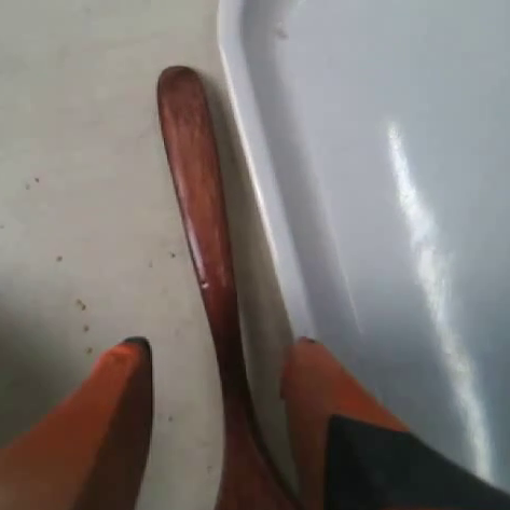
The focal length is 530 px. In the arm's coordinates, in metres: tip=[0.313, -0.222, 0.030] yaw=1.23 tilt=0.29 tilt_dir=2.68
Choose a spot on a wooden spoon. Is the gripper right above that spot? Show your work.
Wooden spoon: at (198, 204)
Going straight down, the gripper lands at: (220, 343)
Error right in the picture ≈ -0.006 m
Error up in the picture ≈ 0.038 m
Picture right, in the arm's axes = (cos(yaw), sin(yaw)) = (cos(1.23), sin(1.23)) = (0.334, 0.942)
Picture up, in the arm's axes = (-sin(yaw), cos(yaw)) = (-0.942, 0.334)
Move = error right × picture right + error up × picture up = -0.006 × (0.334, 0.942) + 0.038 × (-0.942, 0.334) = (-0.038, 0.007) m
Target = tip + move = (0.313, -0.222) + (-0.038, 0.007) = (0.275, -0.215) m
Length of the move = √((-0.038)² + 0.007²) = 0.039 m
Lined up (within 0.02 m)? 0.039 ≥ 0.02, so no
